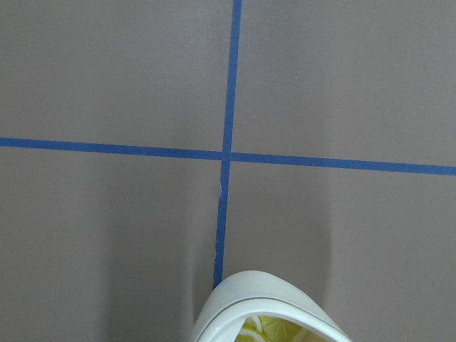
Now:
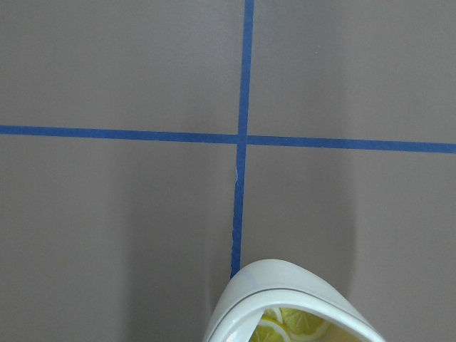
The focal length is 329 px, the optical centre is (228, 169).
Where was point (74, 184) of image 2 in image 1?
[61, 196]
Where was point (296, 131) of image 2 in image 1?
[277, 149]
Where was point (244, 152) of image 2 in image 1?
[228, 169]
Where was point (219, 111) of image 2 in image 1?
[205, 129]
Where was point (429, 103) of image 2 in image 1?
[398, 127]
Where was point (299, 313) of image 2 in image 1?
[278, 322]
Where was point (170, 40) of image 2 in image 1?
[160, 61]
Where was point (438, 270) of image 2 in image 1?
[406, 281]
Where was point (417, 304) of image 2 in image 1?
[387, 313]
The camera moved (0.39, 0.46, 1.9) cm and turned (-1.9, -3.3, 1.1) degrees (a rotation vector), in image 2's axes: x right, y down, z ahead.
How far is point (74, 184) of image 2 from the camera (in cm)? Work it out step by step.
In image 1: (61, 196)
Lens distortion: small
With the camera's turn undone = (61, 196) rotated by (1.9, 3.3, -1.1) degrees = (85, 187)
Parallax in x = 85 - 74 = 11 px
Pixels from centre = 85 - 228 = -143 px
Depth = (focal length * move right - pixels from centre * move ahead) / parallax = (329 * 0.39 - (-143) * 1.9) / 11 = (128.31 - (-271.7)) / 11 = 400.01 / 11 = 36.4 cm
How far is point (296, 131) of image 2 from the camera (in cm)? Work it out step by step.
In image 1: (277, 149)
Lens distortion: small
With the camera's turn undone = (277, 149) rotated by (1.9, 3.3, -1.1) degrees = (296, 137)
Parallax in y = 137 - 131 = 6 px, too small to triangulate
Depth ~ 35.2 cm
